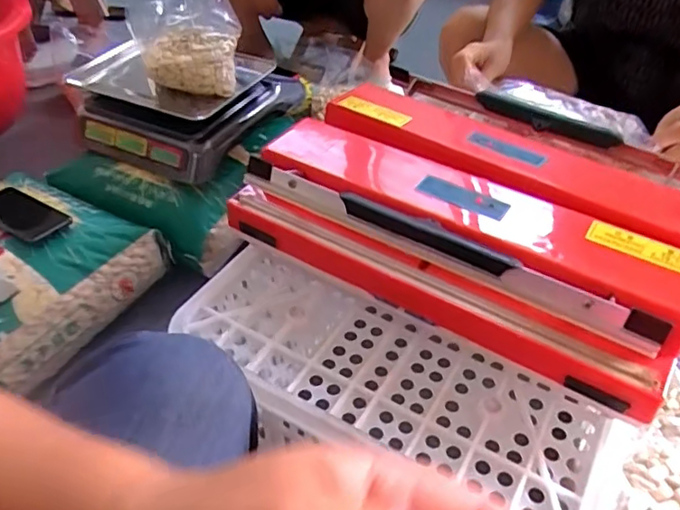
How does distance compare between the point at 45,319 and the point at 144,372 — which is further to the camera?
the point at 45,319

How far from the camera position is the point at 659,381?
1.463 feet

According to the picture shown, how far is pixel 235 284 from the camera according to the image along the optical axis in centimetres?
62.7

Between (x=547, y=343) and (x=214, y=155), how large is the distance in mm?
786

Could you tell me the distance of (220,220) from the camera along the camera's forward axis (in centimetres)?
102.5

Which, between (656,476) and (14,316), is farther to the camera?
(14,316)

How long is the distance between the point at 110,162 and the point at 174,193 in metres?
0.177

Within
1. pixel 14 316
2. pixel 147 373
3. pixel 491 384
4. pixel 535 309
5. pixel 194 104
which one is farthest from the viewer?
pixel 194 104

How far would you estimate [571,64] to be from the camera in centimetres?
106.1

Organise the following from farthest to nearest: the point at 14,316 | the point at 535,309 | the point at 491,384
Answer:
1. the point at 14,316
2. the point at 491,384
3. the point at 535,309

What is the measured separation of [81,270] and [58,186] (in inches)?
11.44

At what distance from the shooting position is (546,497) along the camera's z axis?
449mm

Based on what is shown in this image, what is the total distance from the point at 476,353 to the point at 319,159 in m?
0.283

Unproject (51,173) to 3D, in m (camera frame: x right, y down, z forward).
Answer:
(-0.565, -0.161, 1.135)

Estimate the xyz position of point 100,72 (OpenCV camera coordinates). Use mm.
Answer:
(-491, -374, 1186)

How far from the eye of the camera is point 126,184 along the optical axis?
1.088 m

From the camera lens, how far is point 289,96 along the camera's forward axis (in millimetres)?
1253

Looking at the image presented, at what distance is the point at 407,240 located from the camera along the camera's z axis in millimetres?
526

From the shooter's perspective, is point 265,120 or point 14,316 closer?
point 14,316

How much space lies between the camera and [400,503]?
0.602 ft

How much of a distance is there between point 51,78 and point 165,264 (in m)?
1.112

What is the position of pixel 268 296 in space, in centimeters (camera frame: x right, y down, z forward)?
(-7.4, 4.2, 59.1)

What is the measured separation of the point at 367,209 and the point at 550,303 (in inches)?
7.07
